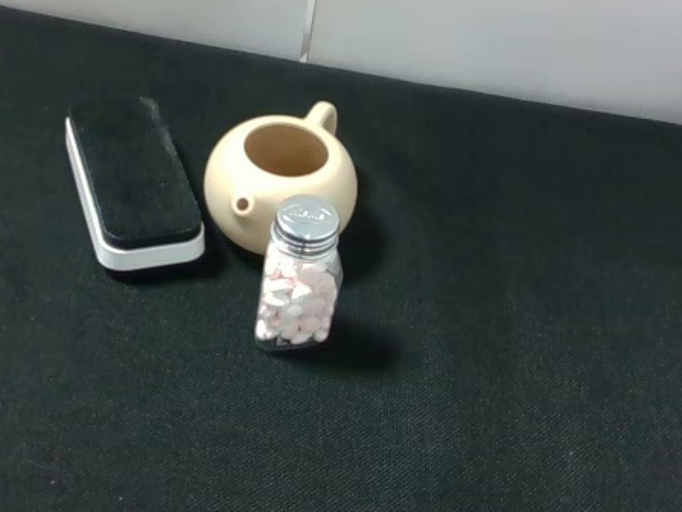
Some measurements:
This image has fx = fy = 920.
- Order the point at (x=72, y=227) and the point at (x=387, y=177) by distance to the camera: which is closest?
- The point at (x=72, y=227).
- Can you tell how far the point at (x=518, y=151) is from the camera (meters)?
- About 0.647 m.
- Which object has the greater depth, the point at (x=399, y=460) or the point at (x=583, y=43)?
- The point at (x=583, y=43).
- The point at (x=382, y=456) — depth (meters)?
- About 0.455 m.
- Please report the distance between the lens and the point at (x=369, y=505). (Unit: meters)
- About 0.435 m.
